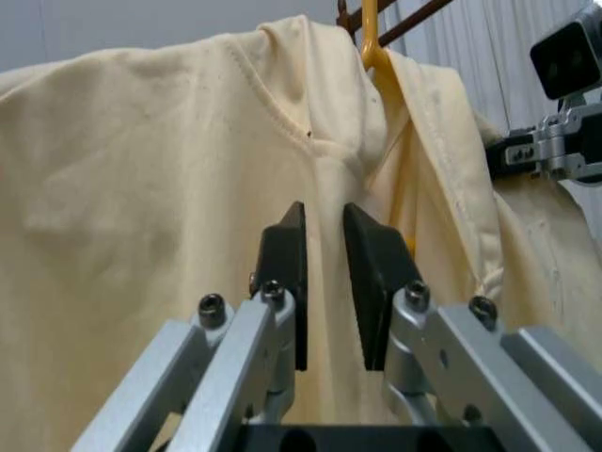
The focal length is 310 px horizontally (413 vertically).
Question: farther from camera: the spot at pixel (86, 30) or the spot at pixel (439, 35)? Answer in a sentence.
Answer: The spot at pixel (439, 35) is further away.

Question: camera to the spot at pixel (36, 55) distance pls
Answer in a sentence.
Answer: The spot at pixel (36, 55) sits about 539 mm away.

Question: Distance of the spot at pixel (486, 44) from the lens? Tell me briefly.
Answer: Somewhere near 969 mm.

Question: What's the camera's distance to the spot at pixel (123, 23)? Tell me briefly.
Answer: 631 mm.

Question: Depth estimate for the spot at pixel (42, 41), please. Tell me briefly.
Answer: Depth: 547 mm.

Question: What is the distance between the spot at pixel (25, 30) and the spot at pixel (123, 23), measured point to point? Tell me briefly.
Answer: Around 162 mm, point to point.

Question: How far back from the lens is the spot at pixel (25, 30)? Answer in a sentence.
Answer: That's 536 mm.

